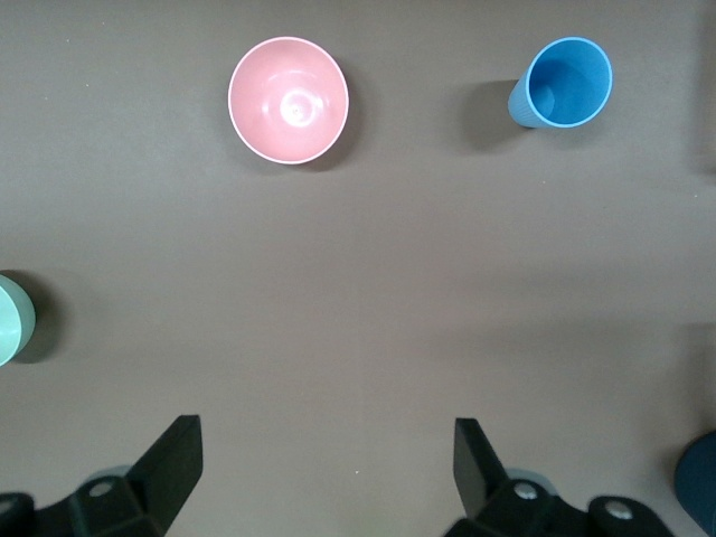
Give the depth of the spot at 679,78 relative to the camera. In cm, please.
51cm
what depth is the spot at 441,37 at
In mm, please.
512mm
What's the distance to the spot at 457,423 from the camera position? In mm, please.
145mm
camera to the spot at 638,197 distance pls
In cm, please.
54cm
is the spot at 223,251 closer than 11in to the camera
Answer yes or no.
No
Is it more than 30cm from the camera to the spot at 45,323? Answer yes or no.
Yes
